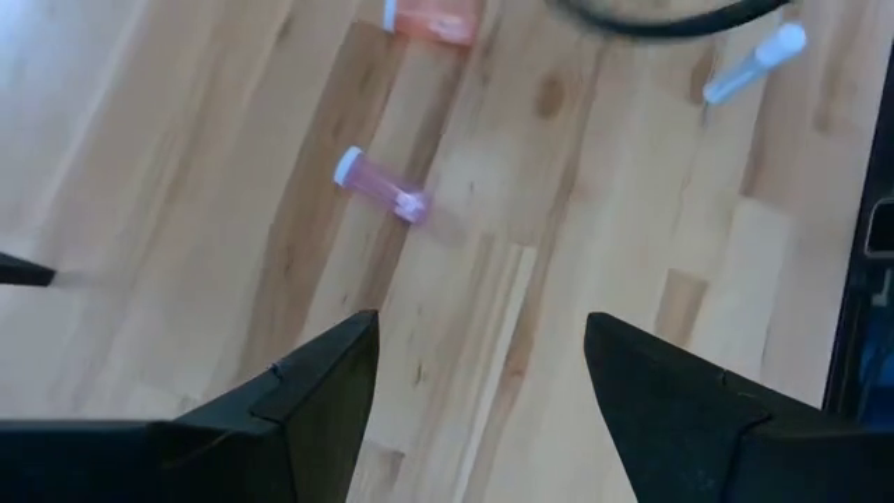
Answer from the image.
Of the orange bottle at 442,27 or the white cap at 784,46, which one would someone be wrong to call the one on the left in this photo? the white cap
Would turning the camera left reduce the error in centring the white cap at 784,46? no
